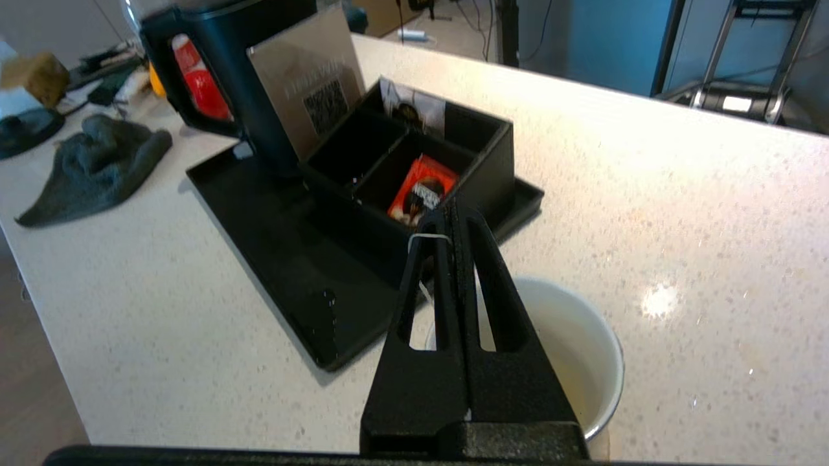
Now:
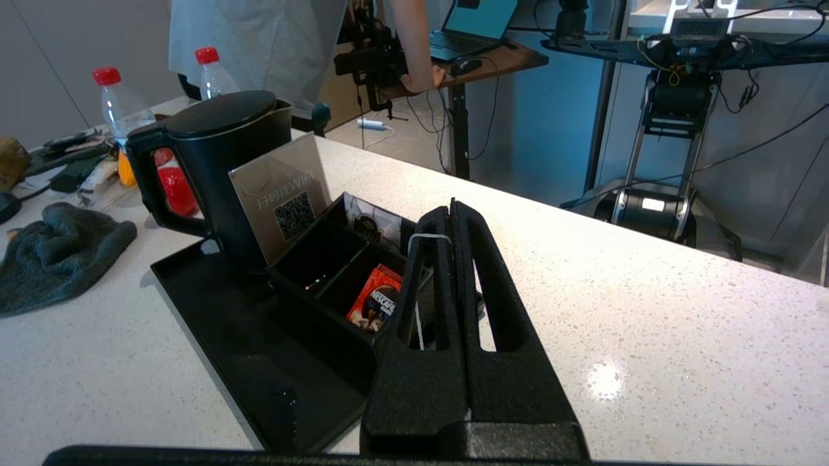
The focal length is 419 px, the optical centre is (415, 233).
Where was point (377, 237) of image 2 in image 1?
[418, 126]
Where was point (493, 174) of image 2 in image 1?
hidden
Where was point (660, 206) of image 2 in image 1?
[746, 105]
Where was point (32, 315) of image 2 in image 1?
[81, 222]
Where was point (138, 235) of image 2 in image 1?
[174, 144]
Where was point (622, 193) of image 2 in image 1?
[698, 92]
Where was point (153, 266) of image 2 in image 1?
[188, 172]
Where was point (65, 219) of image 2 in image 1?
[103, 129]
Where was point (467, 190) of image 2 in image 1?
[523, 80]
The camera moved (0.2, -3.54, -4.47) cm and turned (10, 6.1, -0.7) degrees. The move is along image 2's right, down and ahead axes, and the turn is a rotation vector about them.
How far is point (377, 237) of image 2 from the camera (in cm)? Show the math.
Match in image 1: (418, 126)
Lens distortion: small
With the camera's turn undone = (418, 126) rotated by (-10, -6.1, 0.7) degrees = (375, 201)
Disparity in y = 201 - 237 = -36 px
Pixels from centre = 201 - 233 = -32 px
Depth = (focal length * move down - pixels from centre * move ahead) / disparity = (419 * (-3.54) - (-32) * (-4.47)) / (-36) = (-1483.26 - 143.04) / (-36) = -1626.3 / (-36) = 45.2 cm
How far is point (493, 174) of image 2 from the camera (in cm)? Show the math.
Match in image 1: hidden, so can't triangulate
Estimated depth ≈ 186.2 cm
